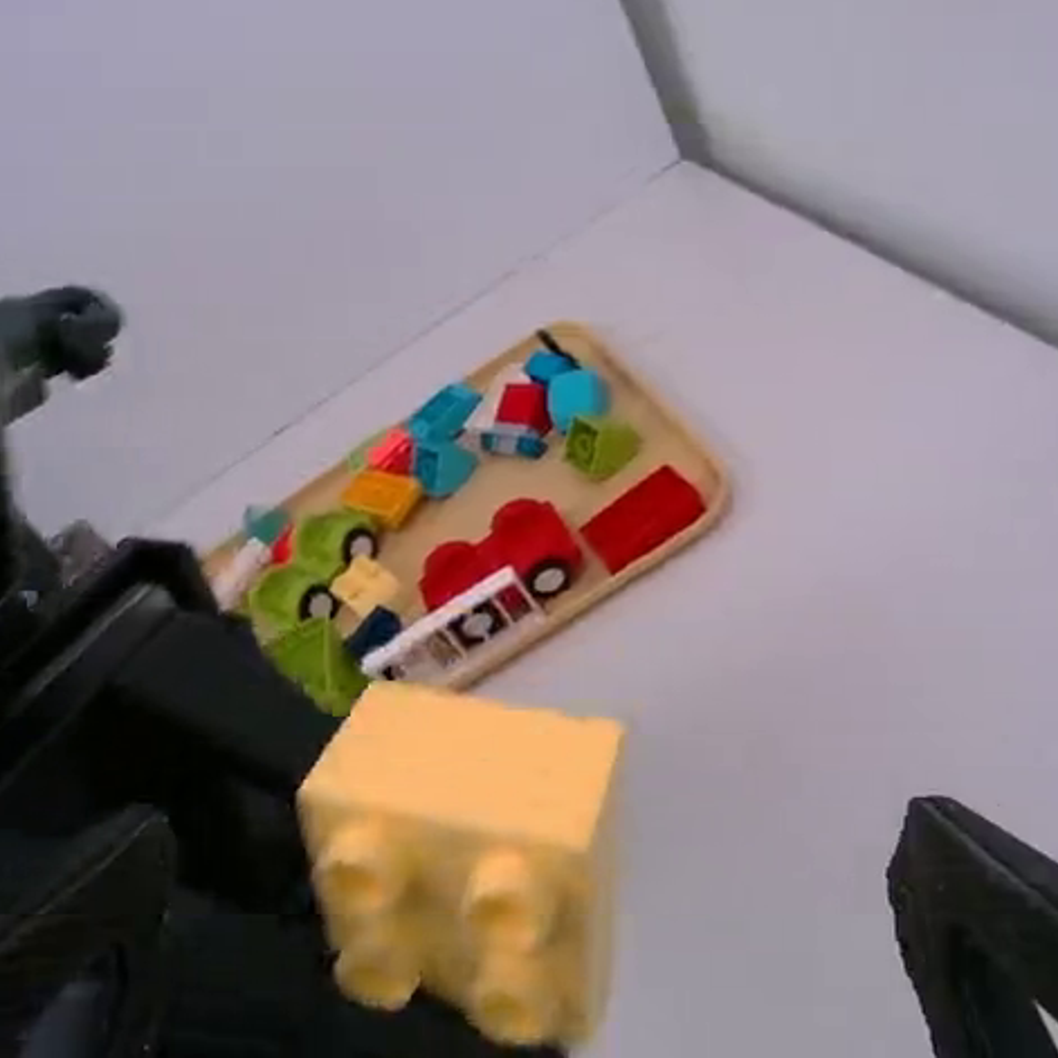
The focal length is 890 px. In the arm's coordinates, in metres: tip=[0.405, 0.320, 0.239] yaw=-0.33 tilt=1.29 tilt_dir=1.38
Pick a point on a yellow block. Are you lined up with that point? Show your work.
Yellow block: at (466, 843)
Going straight down, the gripper lands at: (539, 852)
Error right in the picture ≈ -0.006 m
Error up in the picture ≈ -0.001 m
Picture right, in the arm's axes = (cos(yaw), sin(yaw)) = (cos(-0.33), sin(-0.33)) = (0.946, -0.324)
Picture up, in the arm's axes = (-sin(yaw), cos(yaw)) = (0.324, 0.946)
Move = error right * picture right + error up * picture up = -0.006 * (0.946, -0.324) + (-0.001) * (0.324, 0.946) = (-0.006, 0.001) m
New position = tip + move = (0.405, 0.320) + (-0.006, 0.001) = (0.399, 0.321) m
Distance to move = sqrt((-0.006)^2 + 0.001^2) = 0.006 m
Lined up (within 0.02 m)? 0.006 < 0.02, so yes
